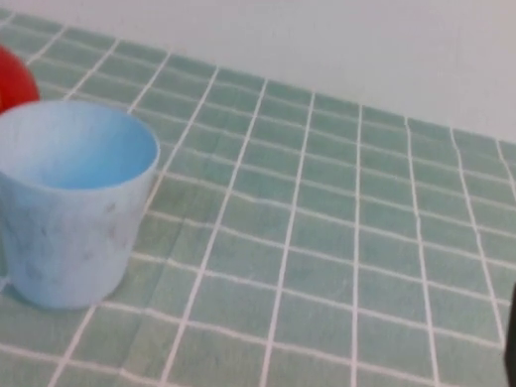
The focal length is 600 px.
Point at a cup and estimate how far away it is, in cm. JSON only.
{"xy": [77, 159], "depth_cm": 33.6}
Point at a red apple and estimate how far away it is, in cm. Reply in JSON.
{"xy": [18, 88], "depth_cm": 36.7}
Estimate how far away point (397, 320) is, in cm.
37.9
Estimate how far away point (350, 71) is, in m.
0.600
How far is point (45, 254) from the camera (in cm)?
28.9
